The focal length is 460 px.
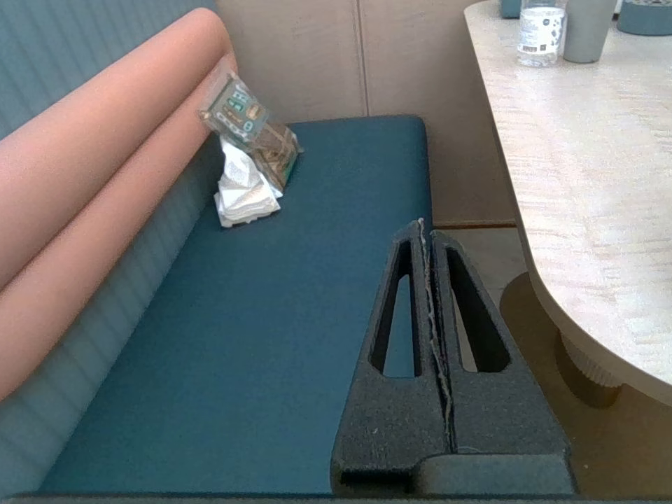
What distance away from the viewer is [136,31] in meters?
0.940

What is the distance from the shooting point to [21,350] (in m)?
0.609

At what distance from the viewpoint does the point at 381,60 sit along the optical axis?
1.439 metres

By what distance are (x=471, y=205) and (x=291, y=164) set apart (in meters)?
0.811

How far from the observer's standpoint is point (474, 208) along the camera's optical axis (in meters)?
1.745

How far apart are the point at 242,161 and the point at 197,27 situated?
349 mm

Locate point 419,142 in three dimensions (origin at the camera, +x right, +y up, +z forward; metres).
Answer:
(0.252, 0.328, 1.346)

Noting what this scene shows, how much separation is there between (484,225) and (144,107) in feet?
4.367

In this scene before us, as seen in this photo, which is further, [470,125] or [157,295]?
[470,125]

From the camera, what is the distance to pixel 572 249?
0.396m

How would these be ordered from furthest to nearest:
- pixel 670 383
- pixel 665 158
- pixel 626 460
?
pixel 626 460
pixel 665 158
pixel 670 383

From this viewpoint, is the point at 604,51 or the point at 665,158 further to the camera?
the point at 604,51

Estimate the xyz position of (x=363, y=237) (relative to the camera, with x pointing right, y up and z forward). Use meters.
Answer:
(0.063, 0.032, 1.003)

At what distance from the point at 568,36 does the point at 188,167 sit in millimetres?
851

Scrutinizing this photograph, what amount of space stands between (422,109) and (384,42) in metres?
0.251

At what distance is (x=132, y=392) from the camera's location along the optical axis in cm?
76.8

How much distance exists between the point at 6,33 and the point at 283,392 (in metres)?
0.618

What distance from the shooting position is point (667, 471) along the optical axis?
847mm

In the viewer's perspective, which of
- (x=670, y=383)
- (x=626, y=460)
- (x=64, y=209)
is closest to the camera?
(x=670, y=383)

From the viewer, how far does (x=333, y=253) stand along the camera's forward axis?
0.973 meters

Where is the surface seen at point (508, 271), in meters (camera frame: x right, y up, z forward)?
(0.609, -0.067, 1.550)

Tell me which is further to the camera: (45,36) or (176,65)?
(176,65)

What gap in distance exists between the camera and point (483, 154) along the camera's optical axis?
1586 millimetres
